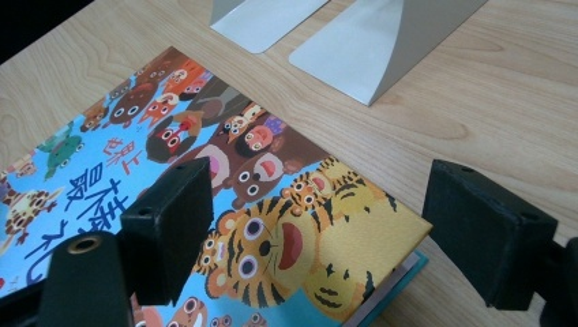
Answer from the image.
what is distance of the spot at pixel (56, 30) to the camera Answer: 42 centimetres
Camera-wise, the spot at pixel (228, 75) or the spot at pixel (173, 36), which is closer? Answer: the spot at pixel (228, 75)
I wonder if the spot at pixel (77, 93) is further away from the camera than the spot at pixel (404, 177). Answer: yes
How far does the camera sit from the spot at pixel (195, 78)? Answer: 23 centimetres
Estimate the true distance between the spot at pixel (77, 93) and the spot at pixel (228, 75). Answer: 18 centimetres
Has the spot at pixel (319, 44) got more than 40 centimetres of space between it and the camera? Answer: no
